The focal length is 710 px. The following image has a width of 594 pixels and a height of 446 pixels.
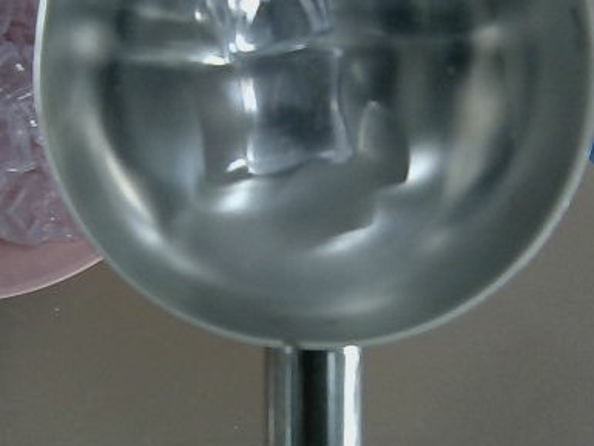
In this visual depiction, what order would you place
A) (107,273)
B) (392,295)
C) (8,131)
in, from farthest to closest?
(107,273) → (8,131) → (392,295)

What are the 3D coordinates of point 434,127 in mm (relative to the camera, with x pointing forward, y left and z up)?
(147, -27, 19)

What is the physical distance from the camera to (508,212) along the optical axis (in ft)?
0.45

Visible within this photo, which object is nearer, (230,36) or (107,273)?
(230,36)

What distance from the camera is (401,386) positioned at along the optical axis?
0.36 metres

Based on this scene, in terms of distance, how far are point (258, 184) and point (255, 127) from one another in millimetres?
12

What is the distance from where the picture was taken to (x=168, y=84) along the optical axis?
144mm

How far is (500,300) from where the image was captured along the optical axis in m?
0.36

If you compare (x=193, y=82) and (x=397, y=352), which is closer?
(x=193, y=82)

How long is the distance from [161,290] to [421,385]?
26.1 cm

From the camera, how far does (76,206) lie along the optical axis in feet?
0.43

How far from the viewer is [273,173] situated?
14.4cm

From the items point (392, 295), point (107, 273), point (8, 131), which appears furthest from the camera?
point (107, 273)

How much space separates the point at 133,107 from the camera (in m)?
0.14

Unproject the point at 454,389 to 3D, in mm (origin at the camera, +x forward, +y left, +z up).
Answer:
(366, -80, -85)

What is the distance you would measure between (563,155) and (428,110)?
0.03 metres

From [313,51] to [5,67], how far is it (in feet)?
0.60

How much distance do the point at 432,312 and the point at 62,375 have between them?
0.27 metres

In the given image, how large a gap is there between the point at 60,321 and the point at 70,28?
23.9 cm

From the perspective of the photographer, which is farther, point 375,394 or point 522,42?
point 375,394

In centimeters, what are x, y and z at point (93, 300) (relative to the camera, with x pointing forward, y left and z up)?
(34.7, 10.1, -3.8)

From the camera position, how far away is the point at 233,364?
0.36 meters

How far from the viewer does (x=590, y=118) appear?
0.14 meters
